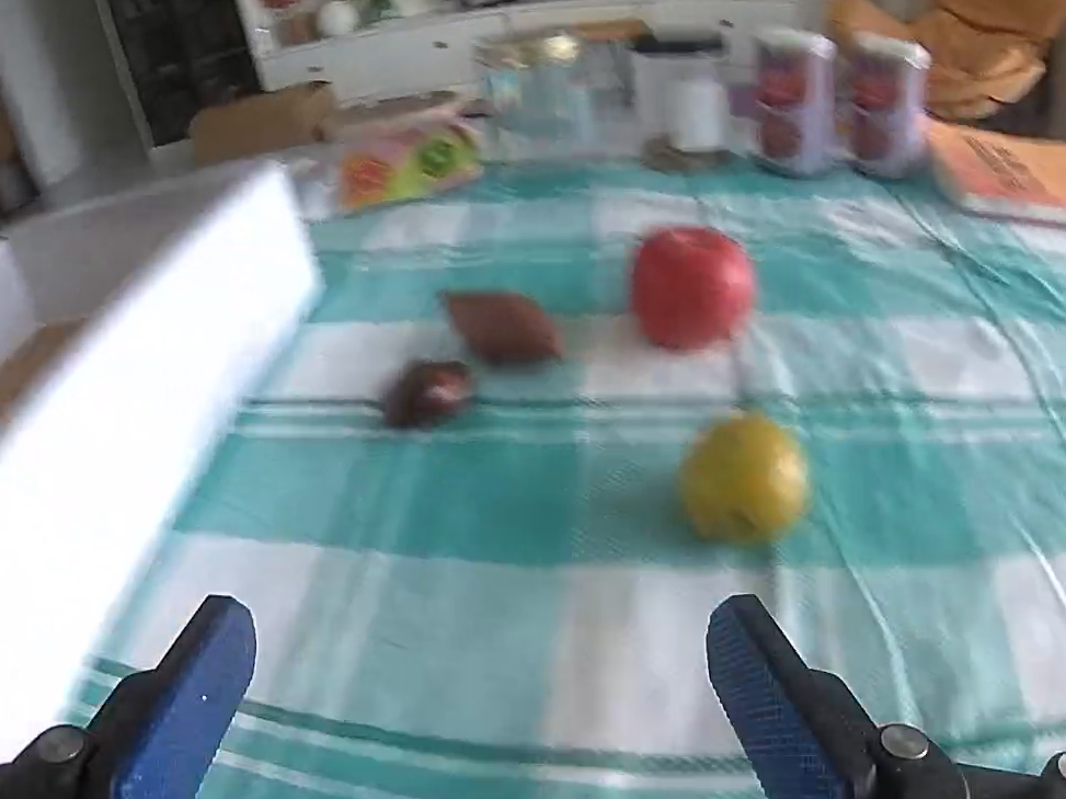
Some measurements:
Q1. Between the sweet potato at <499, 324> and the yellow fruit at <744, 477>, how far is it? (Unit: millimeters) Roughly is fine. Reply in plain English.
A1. Estimated: 158 mm.

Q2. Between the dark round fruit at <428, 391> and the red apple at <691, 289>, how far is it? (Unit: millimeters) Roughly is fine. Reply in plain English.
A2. Estimated: 138 mm.

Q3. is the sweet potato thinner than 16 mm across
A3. No.

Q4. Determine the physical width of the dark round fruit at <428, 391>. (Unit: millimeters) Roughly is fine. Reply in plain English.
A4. About 42 mm, judging by the image.

